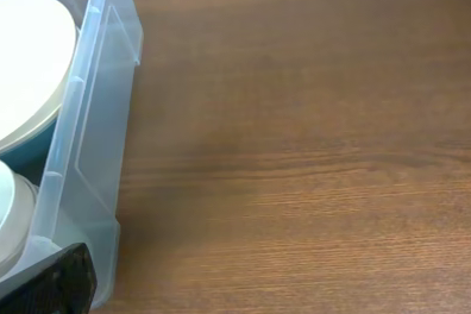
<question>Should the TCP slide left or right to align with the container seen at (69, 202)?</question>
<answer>left</answer>
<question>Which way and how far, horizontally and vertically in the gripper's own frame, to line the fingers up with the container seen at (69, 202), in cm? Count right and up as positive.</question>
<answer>-14.6, -9.0</answer>
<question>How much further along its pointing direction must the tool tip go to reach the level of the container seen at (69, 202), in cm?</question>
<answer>14.7</answer>
